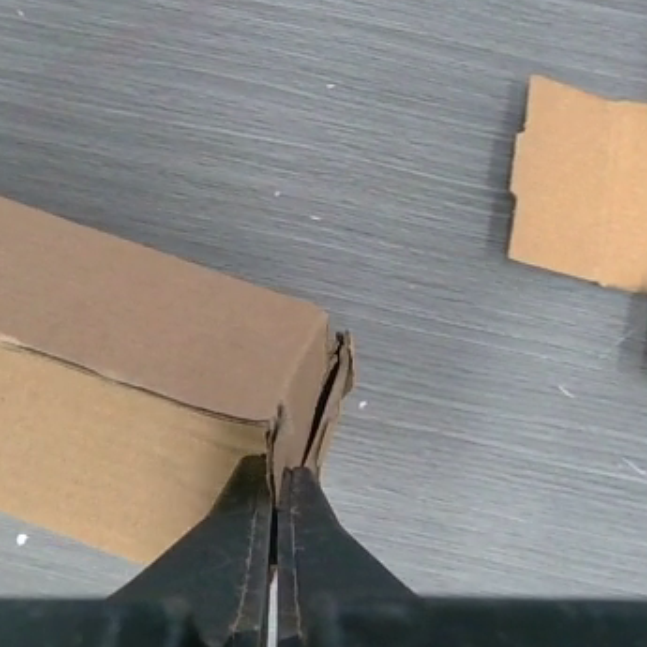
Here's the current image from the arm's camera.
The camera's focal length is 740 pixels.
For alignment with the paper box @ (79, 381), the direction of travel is left.
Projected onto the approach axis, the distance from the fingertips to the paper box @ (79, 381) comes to 1.1cm.
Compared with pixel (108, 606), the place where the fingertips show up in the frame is higher.
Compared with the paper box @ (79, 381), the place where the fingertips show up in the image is lower.
